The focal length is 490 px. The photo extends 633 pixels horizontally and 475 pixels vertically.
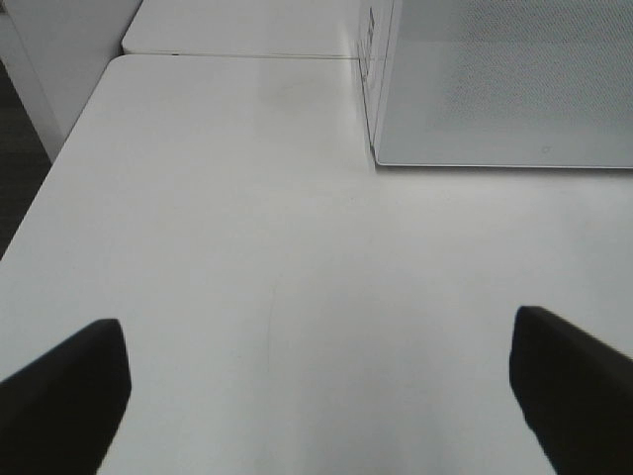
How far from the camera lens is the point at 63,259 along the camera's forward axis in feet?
1.459

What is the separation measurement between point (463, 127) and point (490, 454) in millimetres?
293

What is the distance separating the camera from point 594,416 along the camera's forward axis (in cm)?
8.9

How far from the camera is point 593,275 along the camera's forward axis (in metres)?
0.444

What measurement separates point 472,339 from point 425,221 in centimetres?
13.1

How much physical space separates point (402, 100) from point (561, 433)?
38.8cm

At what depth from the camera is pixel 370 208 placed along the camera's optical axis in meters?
0.497

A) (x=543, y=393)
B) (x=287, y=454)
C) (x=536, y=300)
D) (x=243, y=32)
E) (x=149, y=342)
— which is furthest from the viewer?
(x=243, y=32)

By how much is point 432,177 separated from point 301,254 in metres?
0.177

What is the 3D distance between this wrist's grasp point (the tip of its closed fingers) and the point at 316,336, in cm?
28.4

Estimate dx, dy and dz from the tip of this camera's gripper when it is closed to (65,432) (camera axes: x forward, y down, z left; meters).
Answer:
(-0.027, 0.009, 0.047)

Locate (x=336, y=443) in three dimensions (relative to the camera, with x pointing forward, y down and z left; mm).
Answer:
(340, 158, -15)

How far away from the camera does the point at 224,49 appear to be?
2.299ft

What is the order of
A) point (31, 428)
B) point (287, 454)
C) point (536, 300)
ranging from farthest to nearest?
point (536, 300)
point (287, 454)
point (31, 428)

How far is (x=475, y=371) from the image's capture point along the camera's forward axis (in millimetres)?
380

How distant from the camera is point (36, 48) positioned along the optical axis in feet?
1.632

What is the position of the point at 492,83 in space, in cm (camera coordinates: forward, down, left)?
(44.9, -12.1, -16.2)

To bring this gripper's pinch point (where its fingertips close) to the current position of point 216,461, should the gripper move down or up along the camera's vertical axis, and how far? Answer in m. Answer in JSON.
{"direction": "down", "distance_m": 0.133}

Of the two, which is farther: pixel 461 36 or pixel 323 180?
pixel 323 180

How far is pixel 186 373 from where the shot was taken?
1.224ft

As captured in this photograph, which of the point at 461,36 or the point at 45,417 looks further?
the point at 461,36

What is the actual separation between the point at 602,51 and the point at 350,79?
1.016 ft

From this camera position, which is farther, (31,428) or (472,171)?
(472,171)

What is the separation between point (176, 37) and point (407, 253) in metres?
0.492

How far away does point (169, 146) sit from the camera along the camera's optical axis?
21.88 inches

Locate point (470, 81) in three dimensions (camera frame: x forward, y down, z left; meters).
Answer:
(0.445, -0.122, -0.141)

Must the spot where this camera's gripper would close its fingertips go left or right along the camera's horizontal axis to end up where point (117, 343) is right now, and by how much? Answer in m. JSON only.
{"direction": "left", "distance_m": 0.046}
